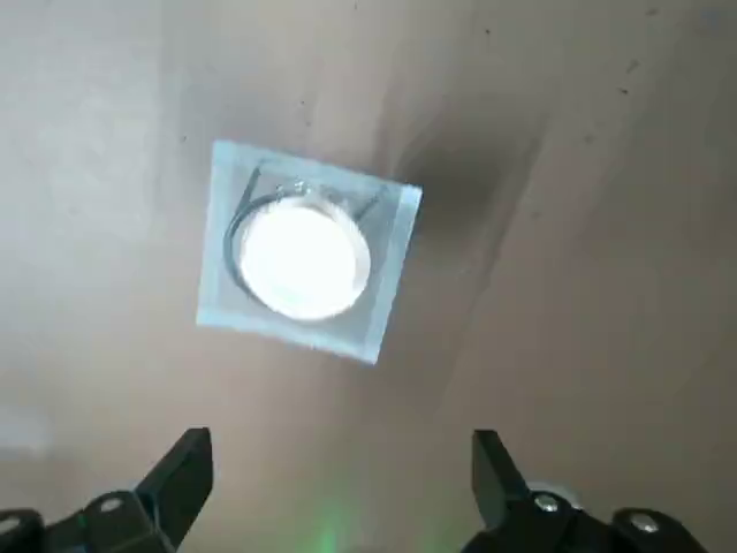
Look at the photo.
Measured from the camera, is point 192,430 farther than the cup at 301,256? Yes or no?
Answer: no
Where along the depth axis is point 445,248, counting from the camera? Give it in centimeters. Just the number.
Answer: 41.6
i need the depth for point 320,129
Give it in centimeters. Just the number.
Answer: 37.9
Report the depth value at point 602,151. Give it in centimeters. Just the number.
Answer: 37.6
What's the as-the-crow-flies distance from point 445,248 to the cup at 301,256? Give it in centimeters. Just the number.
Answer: 17.2
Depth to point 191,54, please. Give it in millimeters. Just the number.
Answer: 362
